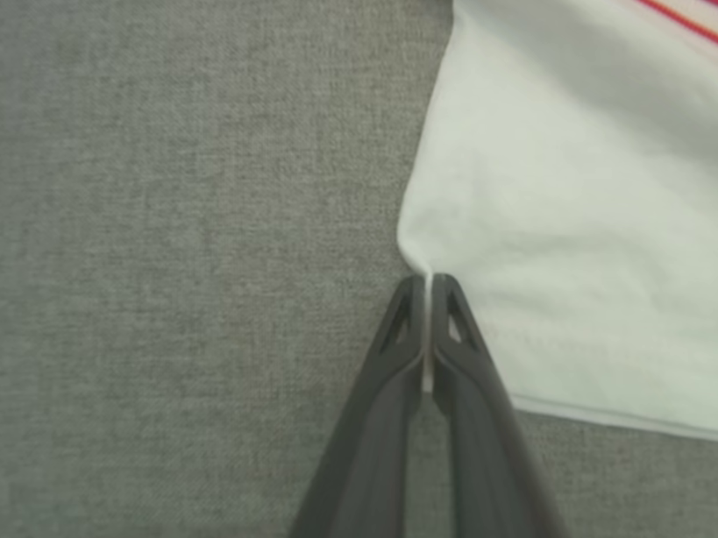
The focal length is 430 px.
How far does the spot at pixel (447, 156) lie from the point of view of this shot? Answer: Somewhere near 9.9 cm.
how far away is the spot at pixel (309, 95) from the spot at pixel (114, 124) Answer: Somewhere around 4.9 cm.
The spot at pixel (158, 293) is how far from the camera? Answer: 10.4 cm, roughly.
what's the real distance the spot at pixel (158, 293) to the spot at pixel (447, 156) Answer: Somewhere around 7.4 cm.
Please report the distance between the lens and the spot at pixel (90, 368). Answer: Around 10.4 cm.
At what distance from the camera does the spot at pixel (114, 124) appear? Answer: Its depth is about 11.1 cm.
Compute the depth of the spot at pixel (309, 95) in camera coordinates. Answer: The depth is 10.5 cm.
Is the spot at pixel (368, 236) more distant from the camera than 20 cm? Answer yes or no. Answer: No.
